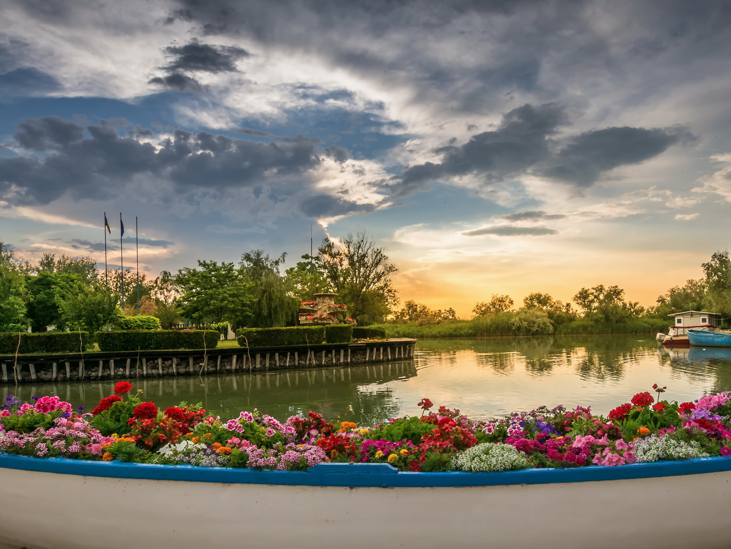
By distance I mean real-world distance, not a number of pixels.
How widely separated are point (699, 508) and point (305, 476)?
7.65 ft

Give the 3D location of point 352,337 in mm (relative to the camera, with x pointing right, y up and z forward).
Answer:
(-696, -3819, 33125)

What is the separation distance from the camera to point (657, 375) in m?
20.3

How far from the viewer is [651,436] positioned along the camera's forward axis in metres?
3.31

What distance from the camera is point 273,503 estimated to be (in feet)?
10.5

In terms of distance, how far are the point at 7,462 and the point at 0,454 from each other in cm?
10

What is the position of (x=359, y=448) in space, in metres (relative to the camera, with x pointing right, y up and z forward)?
(-0.03, -1.10, 3.49)

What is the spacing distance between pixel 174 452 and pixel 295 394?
14.7 metres

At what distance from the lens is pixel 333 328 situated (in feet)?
98.2

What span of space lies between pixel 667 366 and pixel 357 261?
33438 millimetres

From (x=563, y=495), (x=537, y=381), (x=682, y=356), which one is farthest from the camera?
(x=682, y=356)

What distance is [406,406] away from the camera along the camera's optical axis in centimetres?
1439

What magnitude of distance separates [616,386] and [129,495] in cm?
1685

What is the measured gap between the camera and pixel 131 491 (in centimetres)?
331

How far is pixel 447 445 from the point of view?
3.33 m

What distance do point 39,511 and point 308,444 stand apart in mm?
1738

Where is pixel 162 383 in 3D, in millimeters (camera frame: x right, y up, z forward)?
(-7560, -4121, 21267)

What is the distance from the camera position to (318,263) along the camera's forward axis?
2094 inches

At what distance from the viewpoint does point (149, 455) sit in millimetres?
3459

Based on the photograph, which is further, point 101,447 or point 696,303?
point 696,303

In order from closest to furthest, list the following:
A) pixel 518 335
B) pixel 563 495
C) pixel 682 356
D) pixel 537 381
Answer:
pixel 563 495 → pixel 537 381 → pixel 682 356 → pixel 518 335

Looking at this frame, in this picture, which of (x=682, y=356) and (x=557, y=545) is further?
(x=682, y=356)

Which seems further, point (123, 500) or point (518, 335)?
point (518, 335)
